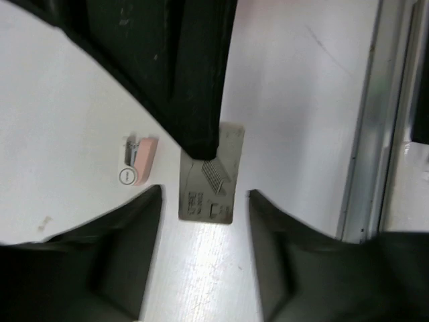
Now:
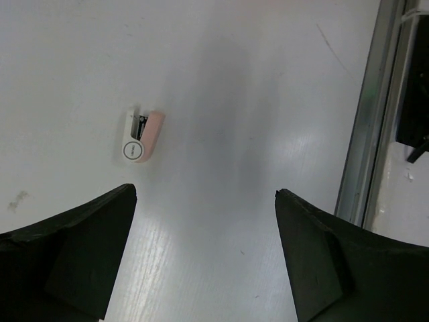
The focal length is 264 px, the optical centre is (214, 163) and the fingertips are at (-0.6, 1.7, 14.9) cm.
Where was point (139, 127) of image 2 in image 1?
[132, 155]
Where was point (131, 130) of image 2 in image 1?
[124, 158]
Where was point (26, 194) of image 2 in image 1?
[50, 219]
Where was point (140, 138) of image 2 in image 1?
[133, 164]
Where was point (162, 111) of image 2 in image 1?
[156, 135]
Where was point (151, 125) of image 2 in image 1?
[142, 151]
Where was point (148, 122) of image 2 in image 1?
[139, 149]
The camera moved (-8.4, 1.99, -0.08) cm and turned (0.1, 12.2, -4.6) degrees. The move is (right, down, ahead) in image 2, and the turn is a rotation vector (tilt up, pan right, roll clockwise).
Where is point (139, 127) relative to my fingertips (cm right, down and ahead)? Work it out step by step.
In image 1: (132, 155)
Lens distortion: small
With the camera's turn undone = (132, 155) rotated by (-0.1, -12.2, 4.6) degrees = (66, 145)
Disparity in x = 66 − 139 = -73 px
Pixels from centre = 66 − 214 = -148 px
Depth = (focal length × move right − pixels from centre × move ahead) ÷ disparity = (264 × (-8.4) − (-148) × (-0.08)) ÷ (-73) = (-2217.6 − 11.84) ÷ (-73) = -2229.44 ÷ (-73) = 30.5 cm
Right of the camera = (x − centre x) × depth ÷ focal length = (139 − 214) × 30.5 ÷ 264 = -8.7 cm
Down from the camera = (y − centre y) × depth ÷ focal length = (127 − 163) × 30.5 ÷ 264 = -4.2 cm
From the fingertips = (right, down, depth) − fingertips = (-8.7, -4.2, 30.5) − (-0.6, 1.7, 14.9) = (-8.1, -5.9, 15.6) cm
Between the fingers? no
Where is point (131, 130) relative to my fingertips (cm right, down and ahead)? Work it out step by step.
In image 1: (124, 158)
Lens distortion: small
With the camera's turn undone = (124, 158) rotated by (-0.1, -12.2, 4.6) degrees = (56, 148)
Disparity in x = 56 − 131 = -75 px
Pixels from centre = 56 − 214 = -158 px
Depth = (focal length × move right − pixels from centre × move ahead) ÷ disparity = (264 × (-8.4) − (-158) × (-0.08)) ÷ (-75) = (-2217.6 − 12.64) ÷ (-75) = -2230.24 ÷ (-75) = 29.7 cm
Right of the camera = (x − centre x) × depth ÷ focal length = (131 − 214) × 29.7 ÷ 264 = -9.3 cm
Down from the camera = (y − centre y) × depth ÷ focal length = (130 − 163) × 29.7 ÷ 264 = -3.7 cm
From the fingertips = (right, down, depth) − fingertips = (-9.3, -3.7, 29.7) − (-0.6, 1.7, 14.9) = (-8.7, -5.4, 14.8) cm
Between the fingers? no
